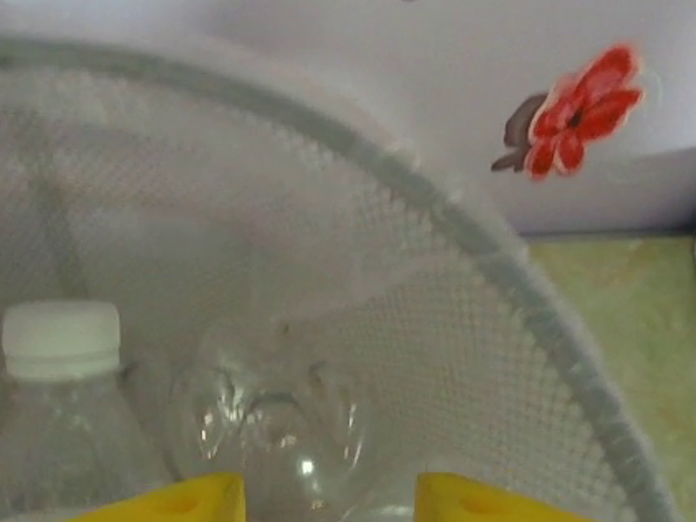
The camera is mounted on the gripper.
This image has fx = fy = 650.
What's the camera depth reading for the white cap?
183 mm.
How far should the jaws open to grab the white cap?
32 mm.
